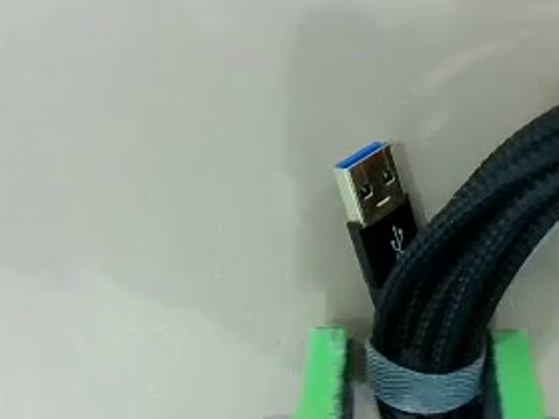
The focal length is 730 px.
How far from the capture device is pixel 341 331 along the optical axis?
0.14m

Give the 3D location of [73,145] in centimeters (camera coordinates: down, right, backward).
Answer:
(-1.4, -4.5, -15.4)

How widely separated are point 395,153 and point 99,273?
0.07m

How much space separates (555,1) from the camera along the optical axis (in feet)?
0.42

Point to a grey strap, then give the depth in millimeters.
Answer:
[417, 381], 137 millimeters

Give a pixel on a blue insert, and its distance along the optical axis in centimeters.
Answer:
(361,155), 13.8 centimeters

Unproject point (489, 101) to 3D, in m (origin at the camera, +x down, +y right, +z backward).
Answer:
(-0.021, 0.041, -0.137)

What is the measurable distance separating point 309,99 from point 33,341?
0.306 ft

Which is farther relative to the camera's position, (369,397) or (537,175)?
(369,397)

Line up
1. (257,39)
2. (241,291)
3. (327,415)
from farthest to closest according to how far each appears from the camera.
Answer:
(241,291)
(257,39)
(327,415)

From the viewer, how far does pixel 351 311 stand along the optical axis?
6.25 inches

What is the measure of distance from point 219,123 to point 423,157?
4.2 centimetres

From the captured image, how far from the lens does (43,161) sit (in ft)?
0.51

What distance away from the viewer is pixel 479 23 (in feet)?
0.43

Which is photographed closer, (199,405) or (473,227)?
(473,227)

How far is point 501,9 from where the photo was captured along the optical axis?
0.429ft

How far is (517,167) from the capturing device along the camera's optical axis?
12.6 cm

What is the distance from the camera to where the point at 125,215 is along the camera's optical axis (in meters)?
0.16

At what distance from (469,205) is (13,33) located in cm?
10.1
